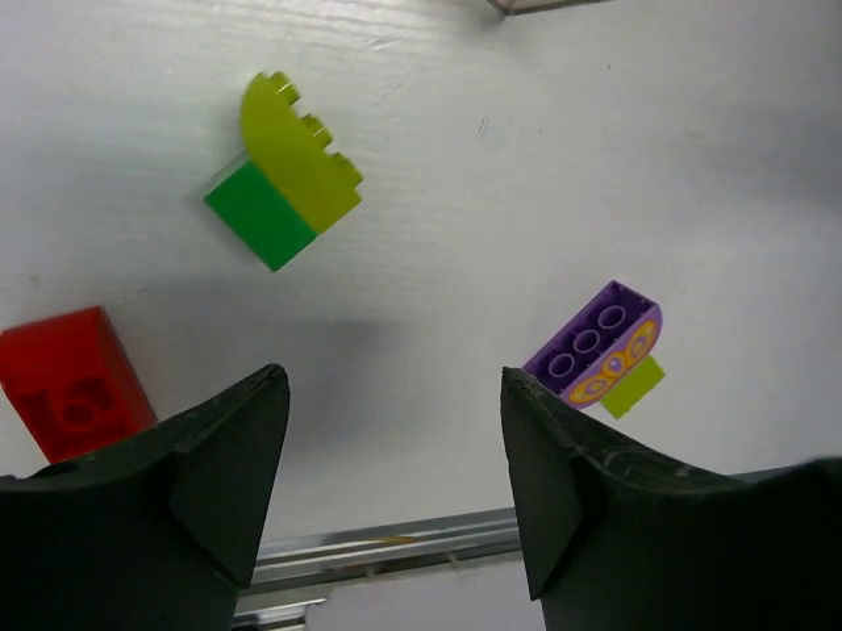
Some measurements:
Which direction, right or left, would a robot push the dark green brick seen at (x=255, y=210) to get it to the purple brick seen at (x=600, y=331)?
right

Which way — right or left — should the gripper move to back off from the lime brick seen at (x=647, y=373)?
left

Camera-relative depth: does the purple brick seen at (x=600, y=331) move closer or farther to get to the dark green brick seen at (x=255, y=210)?
closer

If the dark green brick seen at (x=255, y=210) were pushed to the lime brick seen at (x=647, y=373), would it move closer to the viewer or farther from the viewer?
farther

Answer down or up: on screen, which way is the purple brick seen at (x=600, y=331) from the dark green brick seen at (x=255, y=210)?
down

Looking at the frame, which way is the lime brick seen at (x=647, y=373) from the dark green brick seen at (x=255, y=210), up or down?
down

